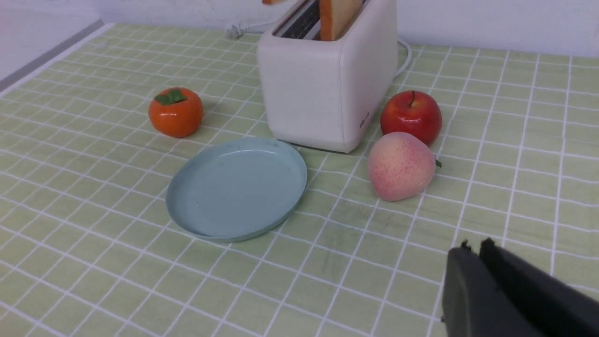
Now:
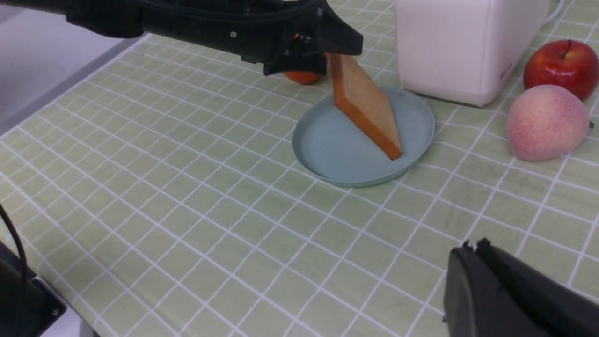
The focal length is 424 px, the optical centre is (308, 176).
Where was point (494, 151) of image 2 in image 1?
[362, 194]
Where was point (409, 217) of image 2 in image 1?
[288, 267]
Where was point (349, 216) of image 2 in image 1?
[229, 273]
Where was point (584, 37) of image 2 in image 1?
[429, 85]
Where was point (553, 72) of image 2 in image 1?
[403, 119]
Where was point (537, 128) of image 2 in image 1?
[393, 171]
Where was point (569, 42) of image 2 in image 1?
[413, 93]
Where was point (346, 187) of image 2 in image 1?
[226, 243]
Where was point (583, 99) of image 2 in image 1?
[430, 142]
